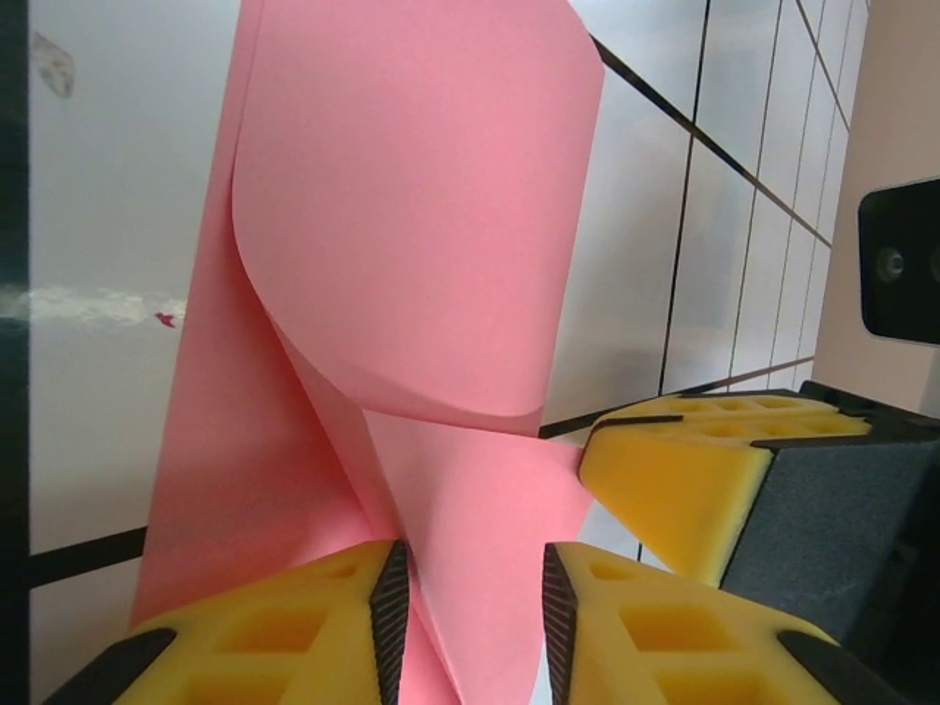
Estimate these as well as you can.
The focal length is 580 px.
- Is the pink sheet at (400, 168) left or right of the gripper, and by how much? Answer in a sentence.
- Relative to the jaws, the side-to-side position of the pink sheet at (400, 168) is 1.3 cm to the left.
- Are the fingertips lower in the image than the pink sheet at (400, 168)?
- Yes.
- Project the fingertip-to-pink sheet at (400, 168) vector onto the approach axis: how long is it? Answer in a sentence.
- In the gripper's forward direction, the gap from the tips to the pink sheet at (400, 168) measures 3.6 cm.
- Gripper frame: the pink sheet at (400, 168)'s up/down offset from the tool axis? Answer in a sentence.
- Aligning the fingers with the pink sheet at (400, 168), as seen in the wrist camera, takes a vertical move of 5.7 cm up.
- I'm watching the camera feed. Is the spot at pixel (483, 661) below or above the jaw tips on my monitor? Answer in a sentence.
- In the picture, the spot at pixel (483, 661) is below the jaw tips.
